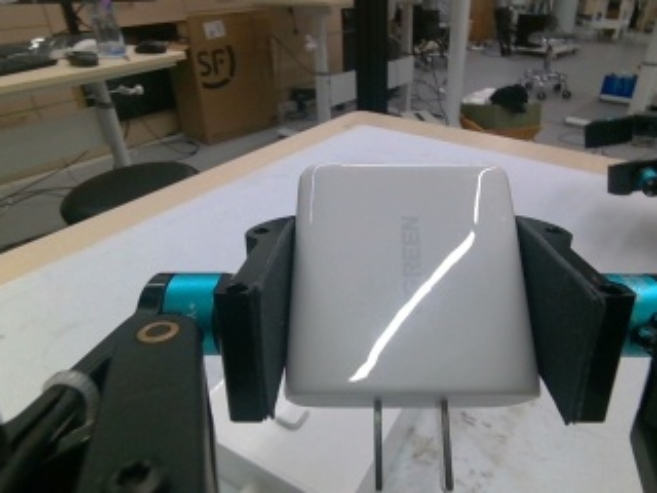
Input: What is the distance between the camera and the white charger at (405, 282)? Use metres.
Output: 0.08 m, roughly.
Input: If you measured from the camera, how much farther would the surface at (582, 222) be than the surface at (251, 309)? Use metres.
Output: Approximately 0.32 m.
Input: Give the depth of the surface at (438, 109) relative to the camera. Use metres.
Output: Maybe 2.70 m.
Input: How far is the surface at (374, 327) from where the picture was taken? Use metres.
Output: Looks like 0.08 m.
